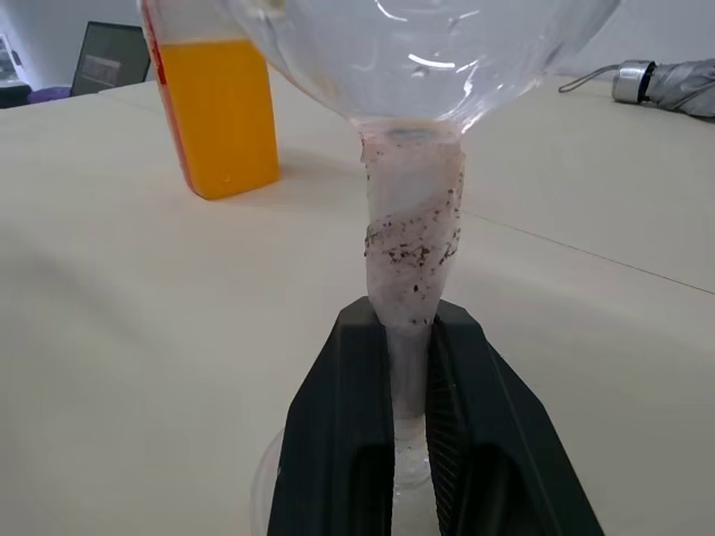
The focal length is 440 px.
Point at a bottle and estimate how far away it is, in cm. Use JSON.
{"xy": [212, 73], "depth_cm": 24.2}
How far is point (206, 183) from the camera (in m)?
0.268
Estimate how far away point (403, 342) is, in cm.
7.6
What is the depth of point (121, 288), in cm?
19.6
